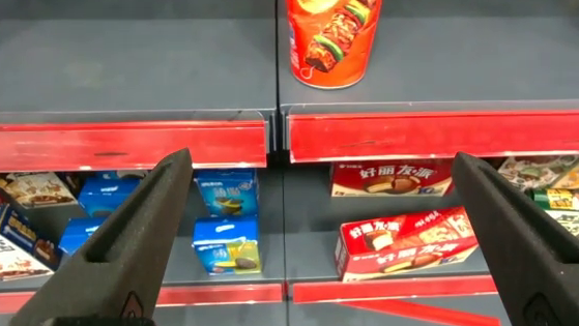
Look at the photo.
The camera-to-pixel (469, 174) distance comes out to 4.4 inches.
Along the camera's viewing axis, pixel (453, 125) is 11.0 inches out.
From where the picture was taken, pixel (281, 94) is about 11.4 inches away.
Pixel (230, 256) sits 21.1 inches from the camera.
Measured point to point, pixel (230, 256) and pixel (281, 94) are 13.2 inches apart.
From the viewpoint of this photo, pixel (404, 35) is 13.4 inches away.
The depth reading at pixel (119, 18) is 14.7 inches.
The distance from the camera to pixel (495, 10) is 14.5 inches.
